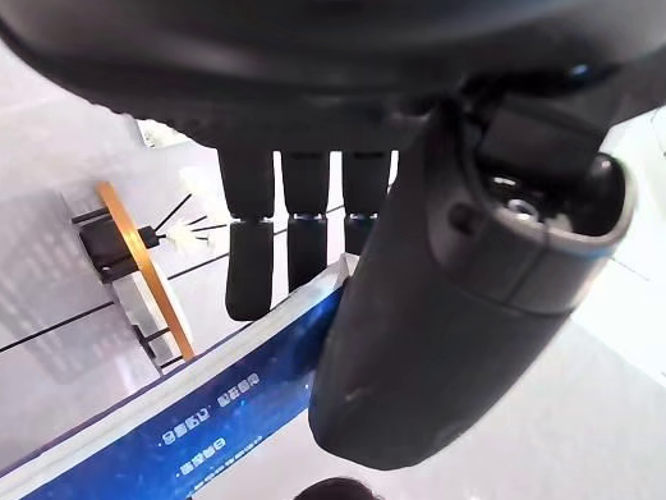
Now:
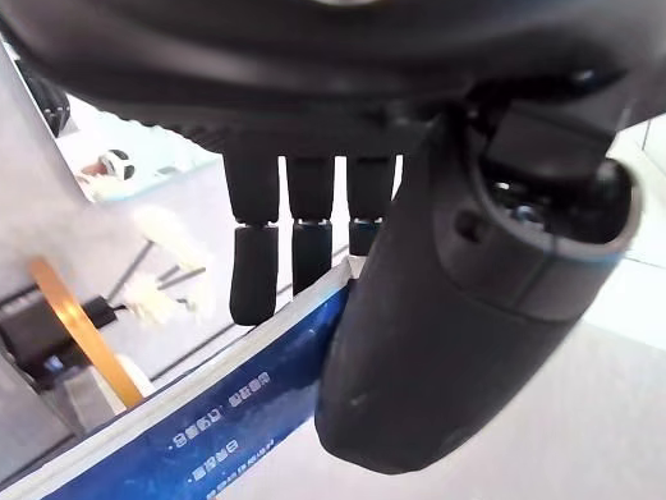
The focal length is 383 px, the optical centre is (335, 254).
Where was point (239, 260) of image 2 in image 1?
on the gripper
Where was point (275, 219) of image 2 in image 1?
on the gripper
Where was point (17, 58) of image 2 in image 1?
moved
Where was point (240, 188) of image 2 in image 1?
on the gripper
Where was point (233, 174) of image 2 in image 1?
on the gripper
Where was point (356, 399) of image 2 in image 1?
on the gripper
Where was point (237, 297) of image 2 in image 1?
on the gripper
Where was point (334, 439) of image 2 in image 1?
on the gripper
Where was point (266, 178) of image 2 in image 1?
on the gripper
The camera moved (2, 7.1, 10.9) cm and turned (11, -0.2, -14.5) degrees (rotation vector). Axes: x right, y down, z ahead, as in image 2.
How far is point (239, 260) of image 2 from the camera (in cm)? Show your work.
In image 1: it moves with the camera, so can't triangulate
Depth ≈ 5.8 cm
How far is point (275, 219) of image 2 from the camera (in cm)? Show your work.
In image 1: it moves with the camera, so can't triangulate
Depth ≈ 6.3 cm
